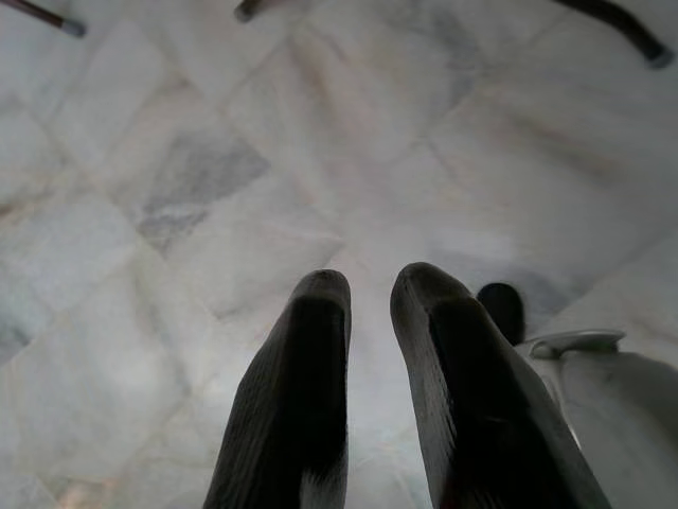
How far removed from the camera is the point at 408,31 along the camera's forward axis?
2.216ft

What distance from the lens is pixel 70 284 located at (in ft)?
2.65

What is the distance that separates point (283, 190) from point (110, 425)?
524 millimetres

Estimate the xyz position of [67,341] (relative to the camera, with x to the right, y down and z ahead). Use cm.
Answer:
(-51.2, 16.3, 80.4)

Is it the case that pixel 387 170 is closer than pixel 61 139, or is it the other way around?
pixel 387 170

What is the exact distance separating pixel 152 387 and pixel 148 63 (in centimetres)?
58.7

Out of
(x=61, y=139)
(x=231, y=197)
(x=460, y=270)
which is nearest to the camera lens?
(x=460, y=270)

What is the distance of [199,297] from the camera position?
73.9 cm

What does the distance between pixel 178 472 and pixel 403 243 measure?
54.4 centimetres

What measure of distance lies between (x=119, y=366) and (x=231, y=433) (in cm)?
81.6

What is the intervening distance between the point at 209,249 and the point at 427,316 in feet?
2.31

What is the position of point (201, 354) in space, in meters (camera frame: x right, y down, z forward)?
(-0.239, 0.170, 0.735)

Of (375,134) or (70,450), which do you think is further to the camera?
(70,450)

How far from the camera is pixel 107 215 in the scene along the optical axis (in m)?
0.79

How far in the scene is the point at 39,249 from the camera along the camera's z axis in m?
0.83

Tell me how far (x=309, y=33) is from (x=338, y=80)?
0.10 meters

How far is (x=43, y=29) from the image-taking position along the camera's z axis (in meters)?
0.85

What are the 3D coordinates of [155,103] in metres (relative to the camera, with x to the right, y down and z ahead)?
(-0.340, -0.273, 0.784)

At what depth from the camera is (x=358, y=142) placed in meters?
0.69

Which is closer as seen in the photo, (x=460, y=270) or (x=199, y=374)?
(x=460, y=270)

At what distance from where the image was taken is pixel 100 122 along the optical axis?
81.2 centimetres

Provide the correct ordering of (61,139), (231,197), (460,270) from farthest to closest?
(61,139)
(231,197)
(460,270)

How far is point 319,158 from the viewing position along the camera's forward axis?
0.70 metres
